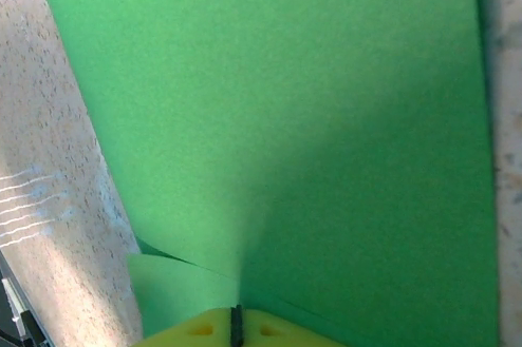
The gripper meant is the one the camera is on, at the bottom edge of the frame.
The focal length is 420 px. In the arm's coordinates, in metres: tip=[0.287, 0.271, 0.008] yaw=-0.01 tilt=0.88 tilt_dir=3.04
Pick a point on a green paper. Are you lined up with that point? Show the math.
Green paper: pixel (279, 74)
Where the gripper would land if it went straight down: (252, 323)
Gap right in the picture ≈ 0.010 m
Gap up in the picture ≈ 0.057 m
Picture right, in the arm's axes = (cos(yaw), sin(yaw)) = (cos(-0.01), sin(-0.01)) = (1.000, -0.010)
Picture up, in the arm's axes = (-sin(yaw), cos(yaw)) = (0.010, 1.000)
Move = gap right × picture right + gap up × picture up = 0.010 × (1.000, -0.010) + 0.057 × (0.010, 1.000) = (0.011, 0.057) m
Goal = tip + move = (0.287, 0.271) + (0.011, 0.057) = (0.298, 0.328) m
Distance to move = √(0.011² + 0.057²) = 0.058 m
Lined up (within 0.02 m)? 0.058 ≥ 0.02, so no
